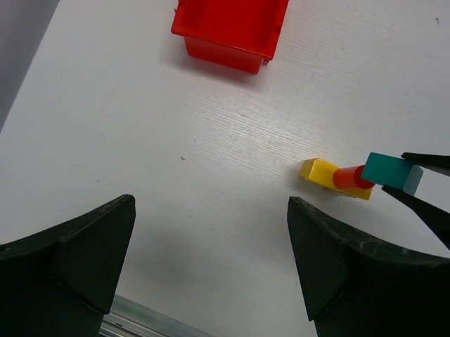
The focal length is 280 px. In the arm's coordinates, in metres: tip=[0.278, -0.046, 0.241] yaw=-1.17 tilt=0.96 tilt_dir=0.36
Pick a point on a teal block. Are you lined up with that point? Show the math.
Teal block: at (389, 171)
Where the gripper would land if it went straight down: (208, 196)
Error right in the image ≈ 0.152 m
Error up in the image ≈ 0.023 m
Image right, in the arm's axes = (cos(yaw), sin(yaw)) = (cos(-1.17), sin(-1.17)) = (0.390, -0.921)
Image up, in the arm's axes = (-sin(yaw), cos(yaw)) = (0.921, 0.390)
Move = error right * image right + error up * image up = 0.152 * (0.390, -0.921) + 0.023 * (0.921, 0.390) = (0.080, -0.131) m
Goal = tip + move = (0.278, -0.046) + (0.080, -0.131) = (0.358, -0.177) m
Distance to move = sqrt(0.080^2 + (-0.131)^2) = 0.153 m
Lined up (within 0.02 m)? 0.153 >= 0.02, so no
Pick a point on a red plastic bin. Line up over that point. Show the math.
Red plastic bin: at (230, 33)
Where the gripper would land if it went straight down: (208, 196)
Error right in the image ≈ 0.030 m
Error up in the image ≈ 0.227 m
Image right, in the arm's axes = (cos(yaw), sin(yaw)) = (cos(-1.17), sin(-1.17)) = (0.390, -0.921)
Image up, in the arm's axes = (-sin(yaw), cos(yaw)) = (0.921, 0.390)
Move = error right * image right + error up * image up = 0.030 * (0.390, -0.921) + 0.227 * (0.921, 0.390) = (0.221, 0.061) m
Goal = tip + move = (0.278, -0.046) + (0.221, 0.061) = (0.499, 0.015) m
Distance to move = sqrt(0.221^2 + 0.061^2) = 0.229 m
Lined up to begin with (within 0.02 m)? 0.229 >= 0.02, so no
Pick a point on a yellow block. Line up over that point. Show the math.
Yellow block: at (318, 171)
Where the gripper would land if it went straight down: (208, 196)
Error right in the image ≈ 0.126 m
Error up in the image ≈ 0.029 m
Image right, in the arm's axes = (cos(yaw), sin(yaw)) = (cos(-1.17), sin(-1.17)) = (0.390, -0.921)
Image up, in the arm's axes = (-sin(yaw), cos(yaw)) = (0.921, 0.390)
Move = error right * image right + error up * image up = 0.126 * (0.390, -0.921) + 0.029 * (0.921, 0.390) = (0.076, -0.105) m
Goal = tip + move = (0.278, -0.046) + (0.076, -0.105) = (0.354, -0.151) m
Distance to move = sqrt(0.076^2 + (-0.105)^2) = 0.130 m
Lined up to begin with (within 0.02 m)? 0.130 >= 0.02, so no
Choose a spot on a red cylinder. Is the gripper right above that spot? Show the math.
Red cylinder: at (347, 178)
Where the gripper would land if it went straight down: (208, 196)
Error right in the image ≈ 0.142 m
Error up in the image ≈ 0.019 m
Image right, in the arm's axes = (cos(yaw), sin(yaw)) = (cos(-1.17), sin(-1.17)) = (0.390, -0.921)
Image up, in the arm's axes = (-sin(yaw), cos(yaw)) = (0.921, 0.390)
Move = error right * image right + error up * image up = 0.142 * (0.390, -0.921) + 0.019 * (0.921, 0.390) = (0.073, -0.123) m
Goal = tip + move = (0.278, -0.046) + (0.073, -0.123) = (0.351, -0.169) m
Distance to move = sqrt(0.073^2 + (-0.123)^2) = 0.143 m
Lined up (within 0.02 m)? 0.143 >= 0.02, so no
